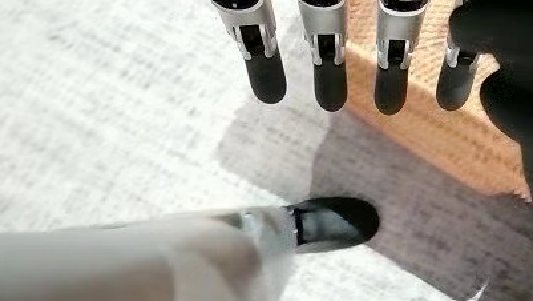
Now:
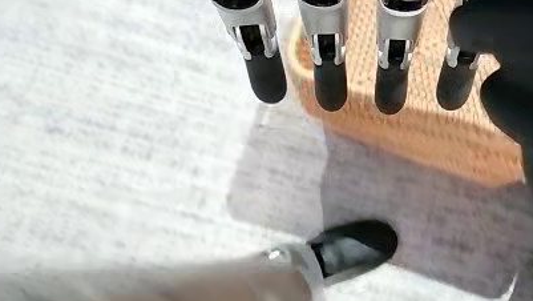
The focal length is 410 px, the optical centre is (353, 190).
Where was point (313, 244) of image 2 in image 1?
[296, 209]
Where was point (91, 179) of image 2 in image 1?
[84, 95]
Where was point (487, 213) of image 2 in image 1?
[471, 217]
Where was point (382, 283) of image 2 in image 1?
[355, 262]
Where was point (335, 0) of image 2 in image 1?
on the gripper
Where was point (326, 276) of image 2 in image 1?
[301, 243]
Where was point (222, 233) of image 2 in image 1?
[206, 179]
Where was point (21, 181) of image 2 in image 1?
[11, 81]
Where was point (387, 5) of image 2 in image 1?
on the gripper
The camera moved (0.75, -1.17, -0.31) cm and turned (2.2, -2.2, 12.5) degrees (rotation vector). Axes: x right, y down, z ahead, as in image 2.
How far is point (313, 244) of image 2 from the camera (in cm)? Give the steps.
Match in image 1: (296, 209)
Lens distortion: small
Without the rotation = (296, 209) rotated by (-2.2, 2.2, -12.5) degrees = (319, 235)
Disparity in y = 235 - 244 = -9 px, too small to triangulate
Estimated depth ≈ 51.7 cm
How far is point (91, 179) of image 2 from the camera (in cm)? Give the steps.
Match in image 1: (84, 95)
Lens distortion: small
Without the rotation = (84, 95) rotated by (-2.2, 2.2, -12.5) degrees = (95, 170)
Disparity in y = 170 - 179 = -9 px, too small to triangulate
Estimated depth ≈ 55.5 cm
